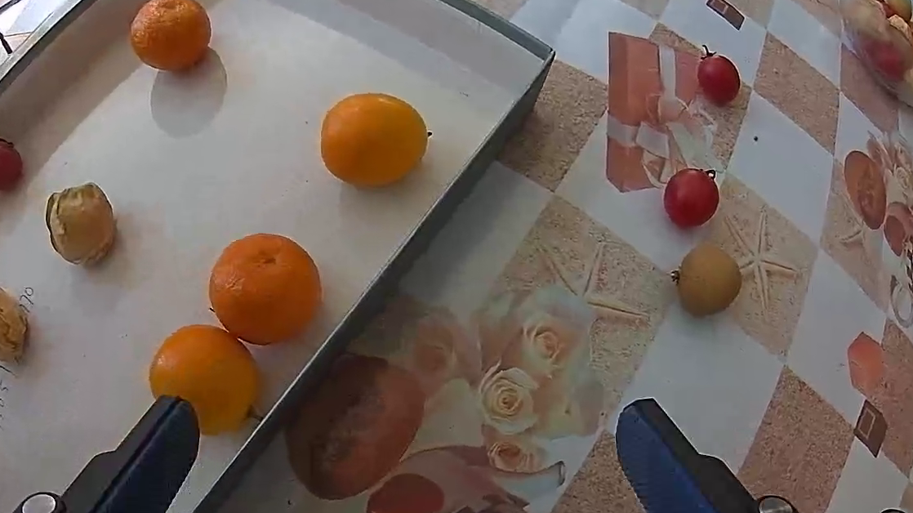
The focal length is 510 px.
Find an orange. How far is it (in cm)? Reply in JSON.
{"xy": [265, 288], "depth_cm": 14.5}
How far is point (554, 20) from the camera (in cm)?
22.2
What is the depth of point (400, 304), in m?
0.18
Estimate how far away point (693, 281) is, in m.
0.16
